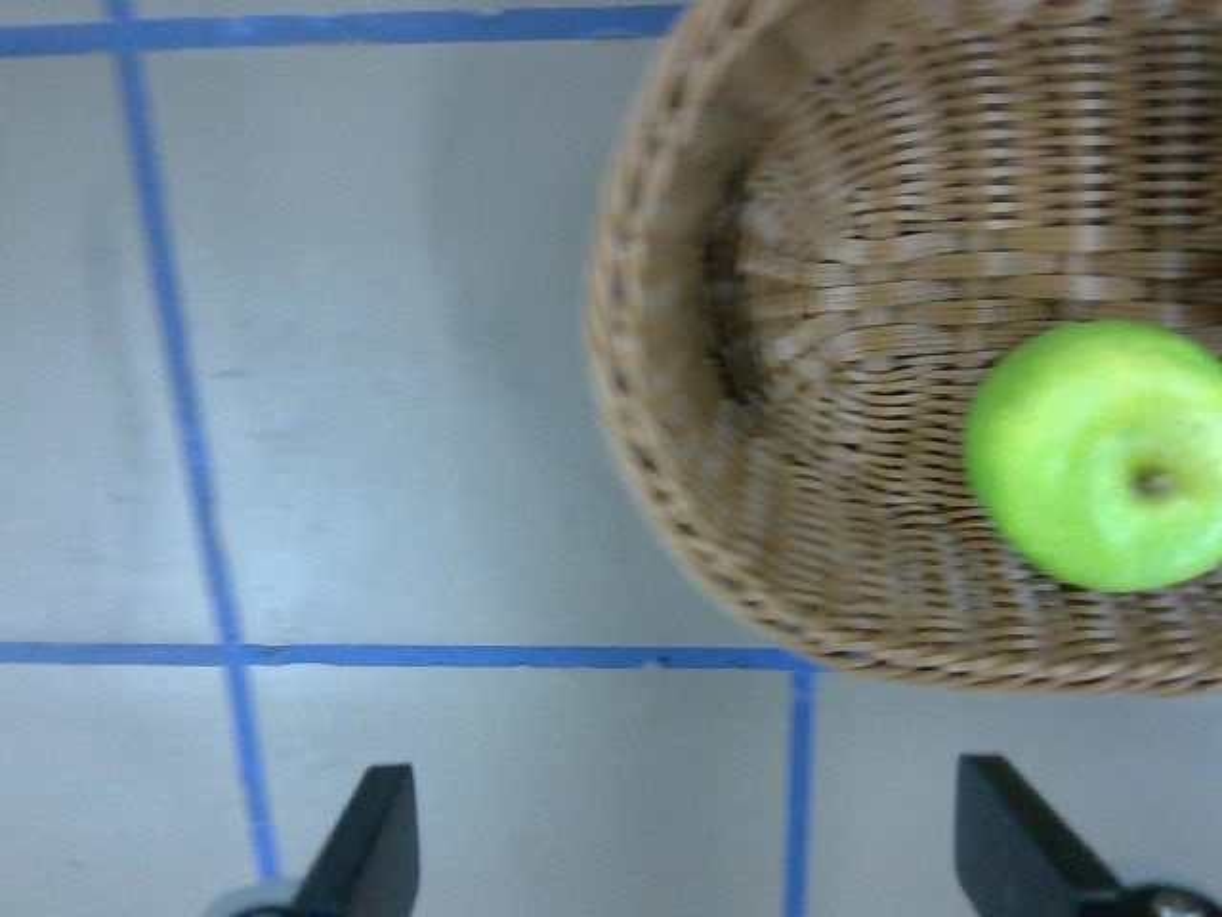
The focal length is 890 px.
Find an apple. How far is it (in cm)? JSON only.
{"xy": [1093, 444], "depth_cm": 26.7}
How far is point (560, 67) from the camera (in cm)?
30.1
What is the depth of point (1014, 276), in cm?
31.0
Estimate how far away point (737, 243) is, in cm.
31.2
